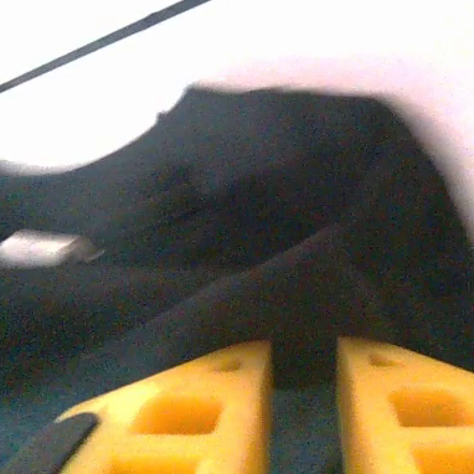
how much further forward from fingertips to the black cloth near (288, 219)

About 0.03 meters, forward only.

